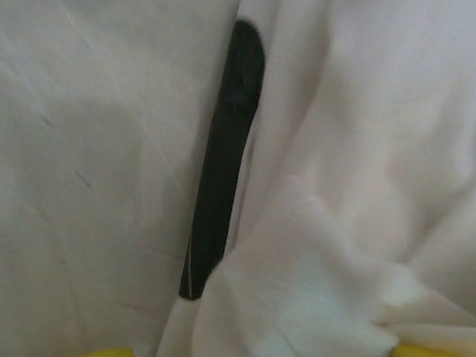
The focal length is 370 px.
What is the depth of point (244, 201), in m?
0.100
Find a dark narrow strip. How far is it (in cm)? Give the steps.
Location: (222, 168)
Edge pixels: (191, 300), (254, 26)
Size in pixels = sqrt((254 - 191)**2 + (300 - 26)**2) = 281 px
Actual size ~ 7.5 cm
Distance = focal length * actual size / size in pixels = 370 * 7.5 / 281 = 9.9 cm
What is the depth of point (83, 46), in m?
0.084
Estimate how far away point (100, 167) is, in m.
0.090
